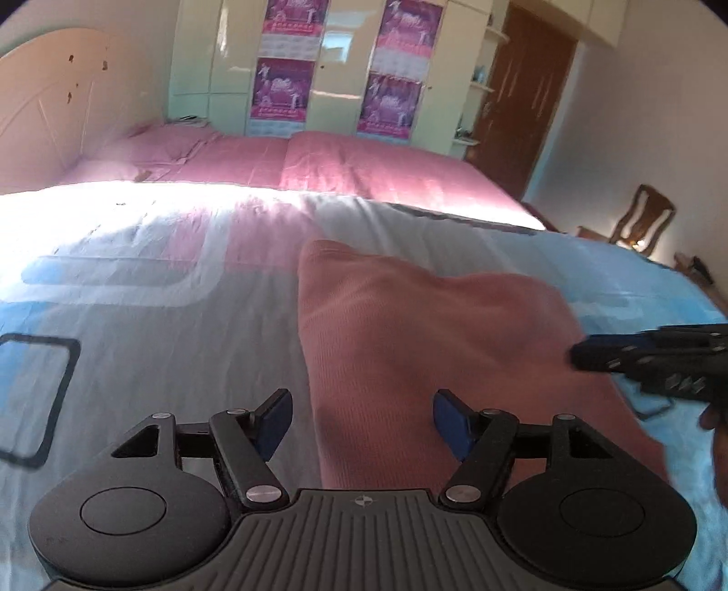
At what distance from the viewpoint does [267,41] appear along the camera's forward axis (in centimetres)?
154.0

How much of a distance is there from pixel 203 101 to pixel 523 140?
103.50 inches

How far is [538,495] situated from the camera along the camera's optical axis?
5.6cm

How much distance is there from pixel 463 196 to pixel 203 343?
1.239m

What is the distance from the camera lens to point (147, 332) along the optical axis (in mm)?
212

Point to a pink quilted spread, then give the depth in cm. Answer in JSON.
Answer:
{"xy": [364, 168], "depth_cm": 123.4}

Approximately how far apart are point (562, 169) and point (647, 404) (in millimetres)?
3190

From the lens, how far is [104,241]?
27.4 cm

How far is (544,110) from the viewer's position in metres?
2.284

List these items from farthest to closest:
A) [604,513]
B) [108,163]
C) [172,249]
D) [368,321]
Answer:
[108,163] > [172,249] > [368,321] > [604,513]

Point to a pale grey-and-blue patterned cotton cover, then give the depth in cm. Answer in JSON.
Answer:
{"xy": [150, 346], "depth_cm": 20.5}

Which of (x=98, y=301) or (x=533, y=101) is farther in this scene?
(x=533, y=101)

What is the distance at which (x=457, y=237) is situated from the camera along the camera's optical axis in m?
0.413

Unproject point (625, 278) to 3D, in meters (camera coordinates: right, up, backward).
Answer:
(0.458, 0.076, -0.451)

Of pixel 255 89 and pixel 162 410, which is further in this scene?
pixel 255 89

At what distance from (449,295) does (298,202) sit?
0.236m

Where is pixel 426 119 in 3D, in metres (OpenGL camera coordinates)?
(0.468, 1.426, -2.050)

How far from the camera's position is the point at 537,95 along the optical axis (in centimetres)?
218.7

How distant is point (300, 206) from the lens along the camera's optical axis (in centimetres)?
38.7
